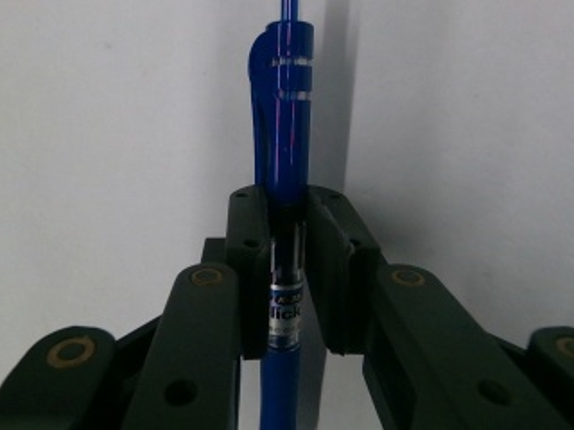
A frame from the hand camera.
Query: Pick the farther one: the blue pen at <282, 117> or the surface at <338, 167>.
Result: The surface at <338, 167> sits farther back.
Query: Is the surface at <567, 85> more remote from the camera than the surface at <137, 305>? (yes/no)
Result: No.
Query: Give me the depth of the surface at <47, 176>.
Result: 16.4 cm.
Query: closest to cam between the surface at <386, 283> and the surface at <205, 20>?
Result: The surface at <386, 283> sits closer.
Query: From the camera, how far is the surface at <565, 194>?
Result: Estimated at 9.4 cm.
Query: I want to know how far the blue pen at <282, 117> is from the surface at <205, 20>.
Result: I get 5.6 cm.
